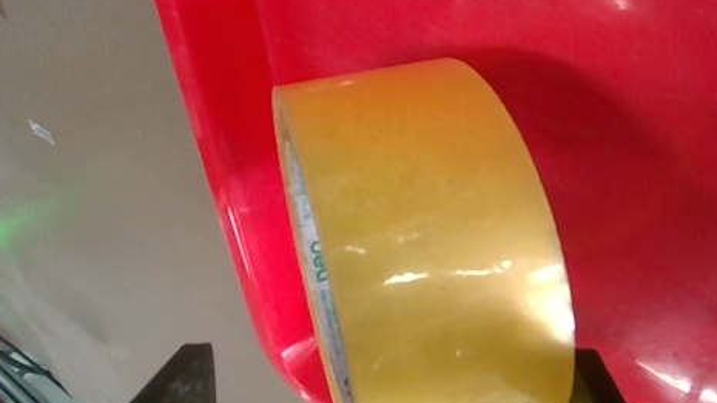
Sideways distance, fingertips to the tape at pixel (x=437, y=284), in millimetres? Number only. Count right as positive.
11
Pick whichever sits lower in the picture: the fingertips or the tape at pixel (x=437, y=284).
the fingertips
